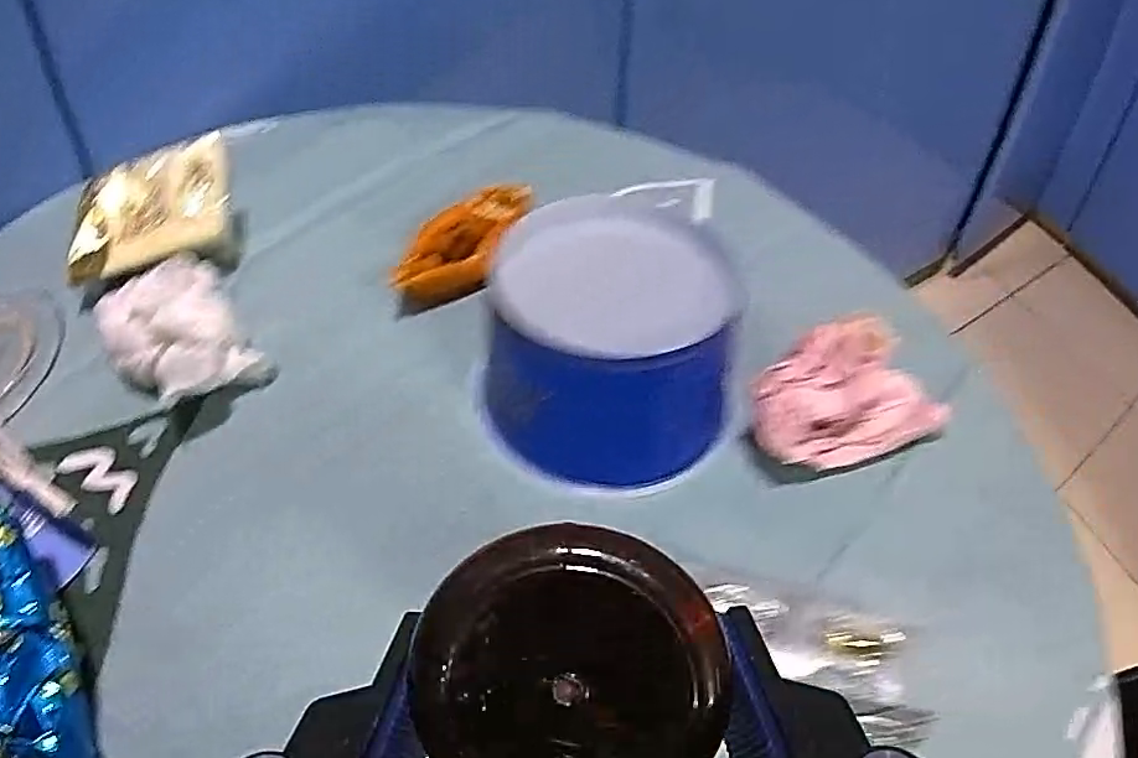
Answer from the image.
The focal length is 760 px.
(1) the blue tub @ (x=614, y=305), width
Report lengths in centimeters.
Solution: 7
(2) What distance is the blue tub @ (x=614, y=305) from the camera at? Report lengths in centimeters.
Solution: 20
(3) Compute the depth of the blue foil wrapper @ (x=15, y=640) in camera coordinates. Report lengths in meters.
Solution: 0.16
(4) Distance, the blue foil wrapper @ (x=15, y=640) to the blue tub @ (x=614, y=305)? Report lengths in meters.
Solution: 0.19
